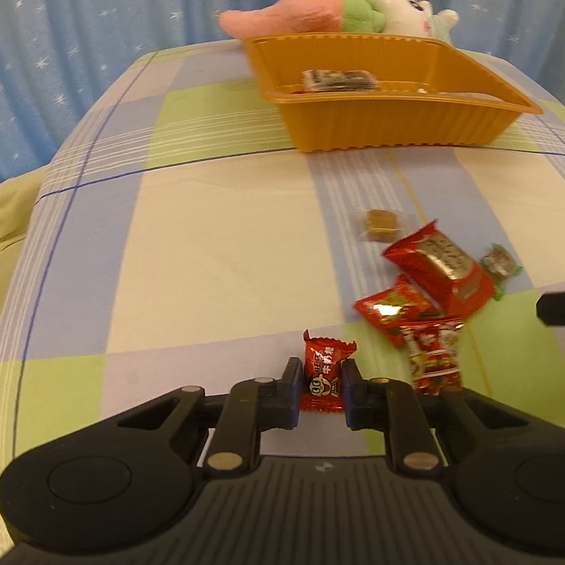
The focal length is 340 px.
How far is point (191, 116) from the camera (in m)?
0.313
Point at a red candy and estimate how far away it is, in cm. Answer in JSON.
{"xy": [326, 355], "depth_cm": 15.3}
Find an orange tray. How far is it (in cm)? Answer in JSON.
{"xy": [395, 114], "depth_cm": 24.4}
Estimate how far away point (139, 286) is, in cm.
19.8
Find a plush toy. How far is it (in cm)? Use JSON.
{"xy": [288, 17], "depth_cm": 34.1}
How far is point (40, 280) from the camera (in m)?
0.193
